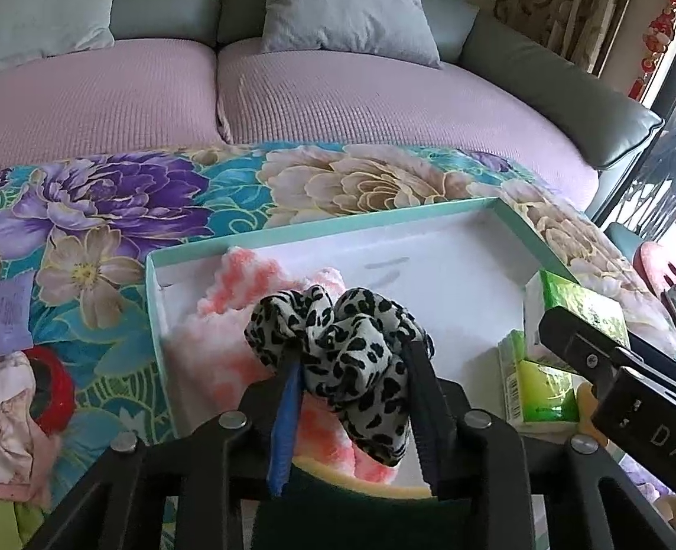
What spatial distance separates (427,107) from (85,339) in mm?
542

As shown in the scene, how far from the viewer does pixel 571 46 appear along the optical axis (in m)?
0.84

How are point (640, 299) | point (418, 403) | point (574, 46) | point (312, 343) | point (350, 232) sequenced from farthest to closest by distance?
point (574, 46) > point (640, 299) > point (350, 232) > point (312, 343) > point (418, 403)

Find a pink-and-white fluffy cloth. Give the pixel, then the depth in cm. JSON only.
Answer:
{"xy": [246, 291], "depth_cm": 20.1}

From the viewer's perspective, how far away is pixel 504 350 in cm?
21.4

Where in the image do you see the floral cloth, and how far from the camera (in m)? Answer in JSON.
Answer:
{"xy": [127, 208], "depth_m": 0.246}

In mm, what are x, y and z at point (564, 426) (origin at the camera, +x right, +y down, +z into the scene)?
(135, 93, 174)

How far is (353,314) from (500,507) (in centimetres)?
8.5

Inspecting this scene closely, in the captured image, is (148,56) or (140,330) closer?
(140,330)

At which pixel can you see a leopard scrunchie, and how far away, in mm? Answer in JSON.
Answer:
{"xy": [346, 350], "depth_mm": 109}

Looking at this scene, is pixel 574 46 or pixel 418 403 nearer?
pixel 418 403

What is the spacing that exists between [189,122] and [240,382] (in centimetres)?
37.1

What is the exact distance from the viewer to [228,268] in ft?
0.67

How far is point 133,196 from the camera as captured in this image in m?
0.26

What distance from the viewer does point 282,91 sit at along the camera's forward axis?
46.3 centimetres

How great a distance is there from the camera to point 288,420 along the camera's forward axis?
0.09 m

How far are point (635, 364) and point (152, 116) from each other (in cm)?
47.9

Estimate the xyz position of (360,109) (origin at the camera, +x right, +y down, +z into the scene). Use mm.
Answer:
(30, -228, 463)

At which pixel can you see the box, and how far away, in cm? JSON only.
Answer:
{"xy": [328, 223], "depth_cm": 23.4}

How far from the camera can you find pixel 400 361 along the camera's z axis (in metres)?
0.11

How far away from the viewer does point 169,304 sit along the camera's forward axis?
0.642 feet
